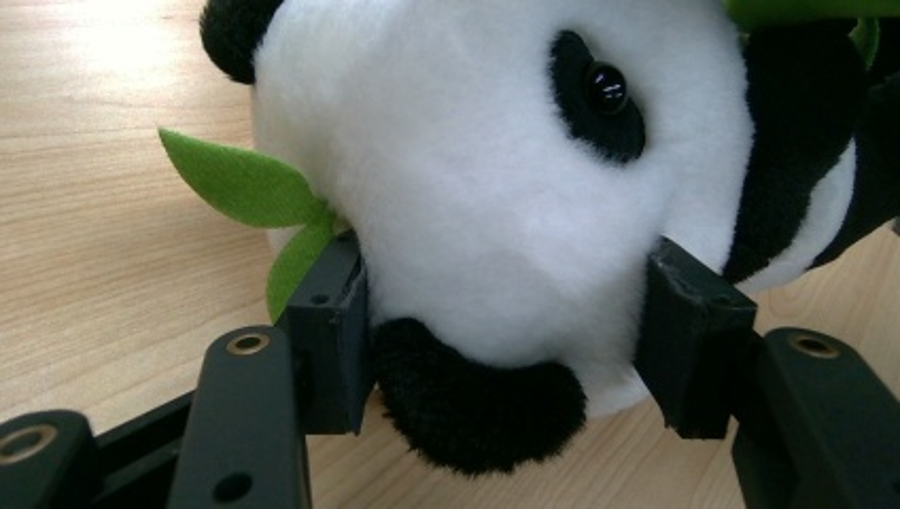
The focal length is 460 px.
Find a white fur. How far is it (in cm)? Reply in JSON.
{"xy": [510, 227], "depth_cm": 8.8}
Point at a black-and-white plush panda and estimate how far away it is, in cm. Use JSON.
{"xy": [523, 134], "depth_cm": 8.6}
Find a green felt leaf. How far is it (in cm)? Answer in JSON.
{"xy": [245, 183], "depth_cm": 9.5}
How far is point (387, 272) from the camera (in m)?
0.089
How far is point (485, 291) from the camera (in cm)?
9.2
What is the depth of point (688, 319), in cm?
7.0
